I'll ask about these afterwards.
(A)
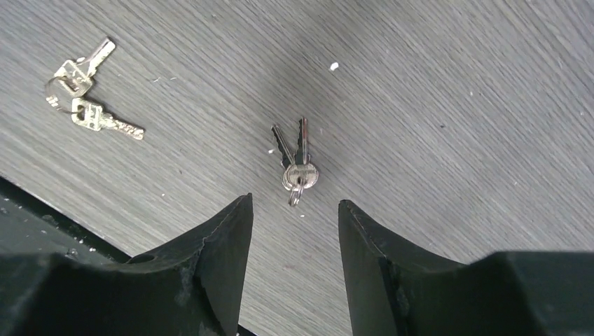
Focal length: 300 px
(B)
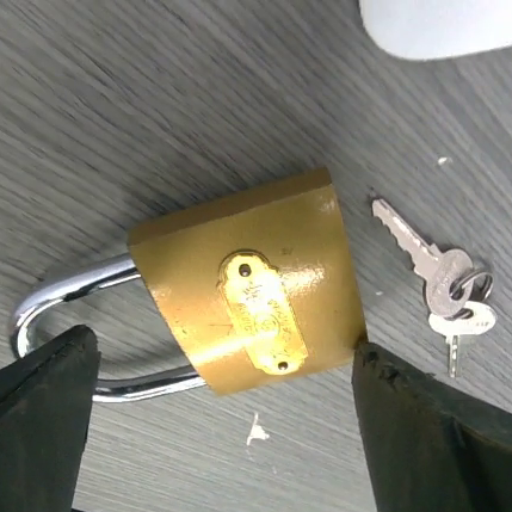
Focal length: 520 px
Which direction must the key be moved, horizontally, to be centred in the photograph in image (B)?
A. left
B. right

A

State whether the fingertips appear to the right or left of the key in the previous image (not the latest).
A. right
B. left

A

